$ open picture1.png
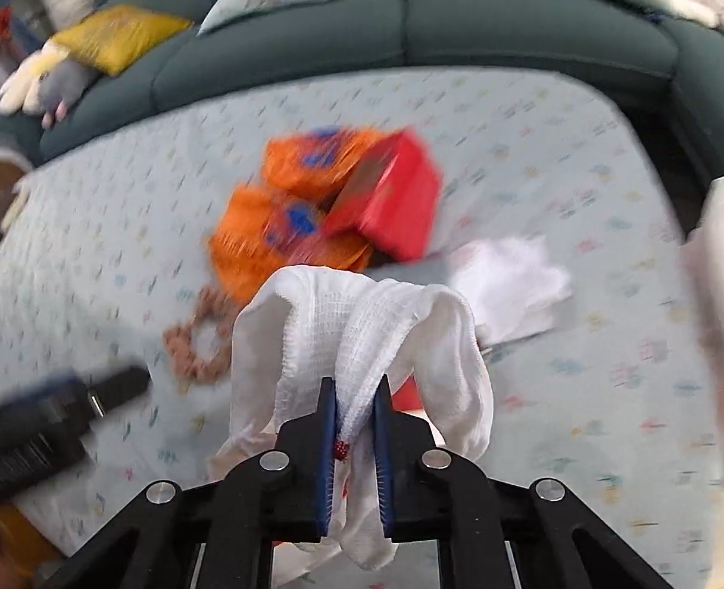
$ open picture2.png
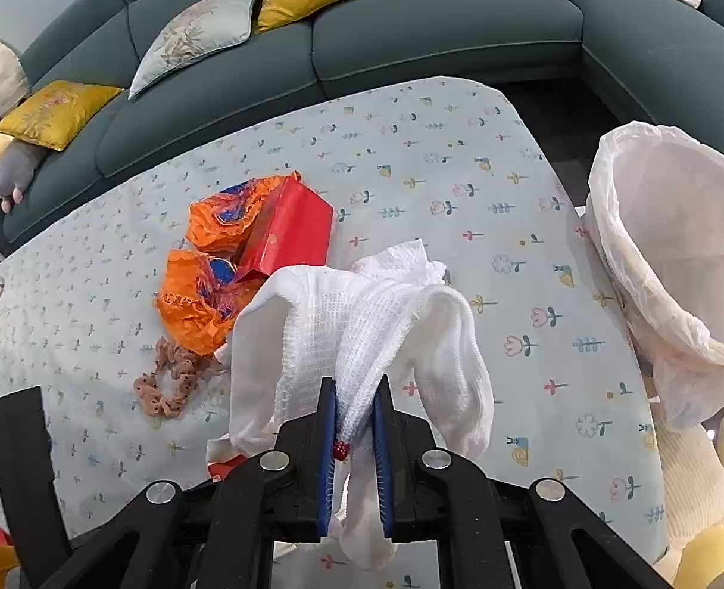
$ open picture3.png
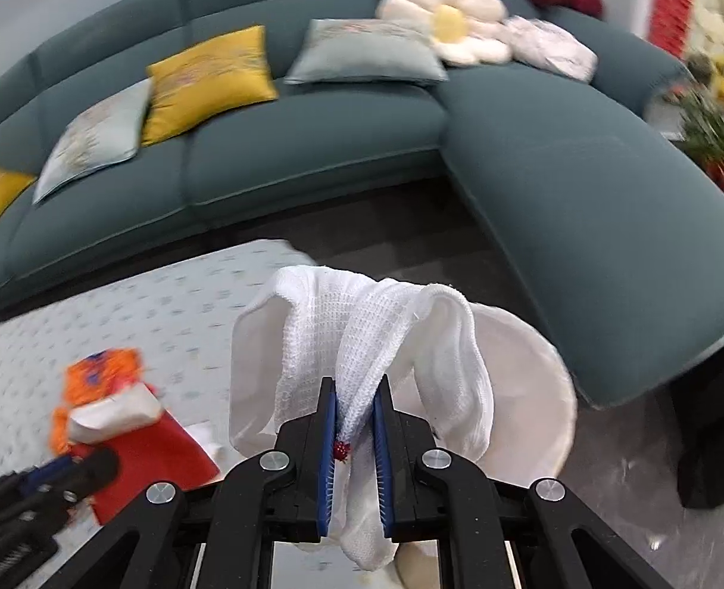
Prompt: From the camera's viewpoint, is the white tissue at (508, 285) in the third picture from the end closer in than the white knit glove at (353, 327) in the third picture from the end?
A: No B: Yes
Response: A

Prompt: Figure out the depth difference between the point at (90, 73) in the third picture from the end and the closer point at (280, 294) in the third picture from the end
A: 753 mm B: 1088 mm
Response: A

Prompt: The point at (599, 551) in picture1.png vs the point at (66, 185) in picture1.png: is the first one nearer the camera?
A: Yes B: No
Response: A

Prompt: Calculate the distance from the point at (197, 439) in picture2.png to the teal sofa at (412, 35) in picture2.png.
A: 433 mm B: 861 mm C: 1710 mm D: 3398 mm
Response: B

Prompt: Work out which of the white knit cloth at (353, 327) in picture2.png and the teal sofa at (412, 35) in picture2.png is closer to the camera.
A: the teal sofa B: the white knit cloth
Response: B

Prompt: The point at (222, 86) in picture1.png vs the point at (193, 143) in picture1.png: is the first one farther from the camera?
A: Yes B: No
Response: A

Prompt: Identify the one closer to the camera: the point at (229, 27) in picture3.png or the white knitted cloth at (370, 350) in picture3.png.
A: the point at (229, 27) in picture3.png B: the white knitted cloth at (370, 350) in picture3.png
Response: B

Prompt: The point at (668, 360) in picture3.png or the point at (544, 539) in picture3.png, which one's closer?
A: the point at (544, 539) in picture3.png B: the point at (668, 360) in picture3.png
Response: A

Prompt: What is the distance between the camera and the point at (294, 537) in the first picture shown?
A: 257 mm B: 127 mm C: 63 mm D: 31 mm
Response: C

